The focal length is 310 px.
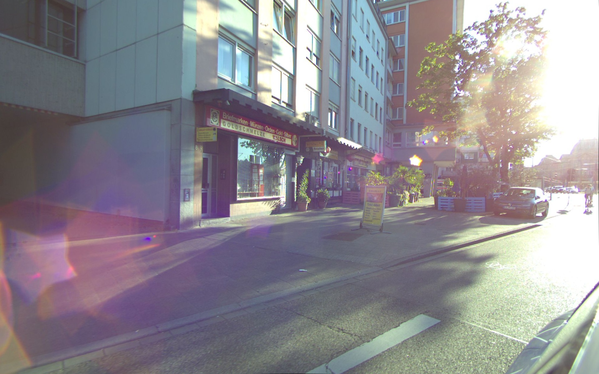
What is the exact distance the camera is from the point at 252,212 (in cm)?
1181

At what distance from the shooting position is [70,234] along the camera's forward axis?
7.53 meters

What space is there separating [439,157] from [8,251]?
1415 inches

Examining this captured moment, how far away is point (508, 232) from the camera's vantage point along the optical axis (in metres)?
9.88

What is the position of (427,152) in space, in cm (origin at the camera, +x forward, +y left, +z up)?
(3498, -1496, 339)

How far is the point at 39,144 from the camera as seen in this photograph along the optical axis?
13207 millimetres

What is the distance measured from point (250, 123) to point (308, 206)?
21.1 feet

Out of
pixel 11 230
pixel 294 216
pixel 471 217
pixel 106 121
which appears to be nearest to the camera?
pixel 11 230

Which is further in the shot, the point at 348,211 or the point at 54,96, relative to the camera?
the point at 348,211

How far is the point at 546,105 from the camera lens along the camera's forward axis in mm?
18945

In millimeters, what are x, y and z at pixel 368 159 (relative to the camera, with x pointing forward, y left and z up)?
(25519, -6031, 1918)

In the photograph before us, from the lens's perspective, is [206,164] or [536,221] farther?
[536,221]

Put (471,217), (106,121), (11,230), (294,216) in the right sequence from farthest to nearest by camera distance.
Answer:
(471,217) > (294,216) > (106,121) > (11,230)

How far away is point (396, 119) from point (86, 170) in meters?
33.2

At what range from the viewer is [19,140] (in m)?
14.4

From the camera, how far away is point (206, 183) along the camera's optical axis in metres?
10.5

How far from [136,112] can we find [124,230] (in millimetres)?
3575

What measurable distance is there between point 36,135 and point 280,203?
11.0 metres

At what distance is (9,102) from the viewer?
9744 millimetres

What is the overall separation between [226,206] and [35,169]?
9.36 meters

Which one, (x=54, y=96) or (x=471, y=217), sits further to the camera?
(x=471, y=217)

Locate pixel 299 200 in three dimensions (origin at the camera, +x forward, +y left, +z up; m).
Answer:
(14.81, -0.17, -0.77)

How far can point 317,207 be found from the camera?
16290 mm
